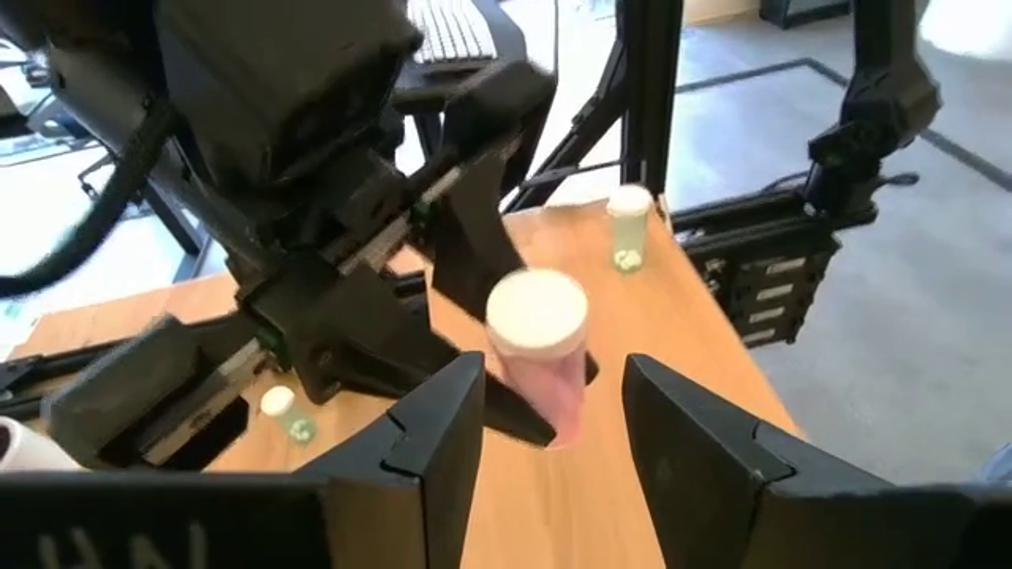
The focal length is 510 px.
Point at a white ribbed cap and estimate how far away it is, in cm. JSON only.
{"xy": [535, 308], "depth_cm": 13.5}
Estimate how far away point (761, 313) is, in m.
0.647
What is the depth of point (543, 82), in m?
0.195
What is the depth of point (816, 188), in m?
0.579
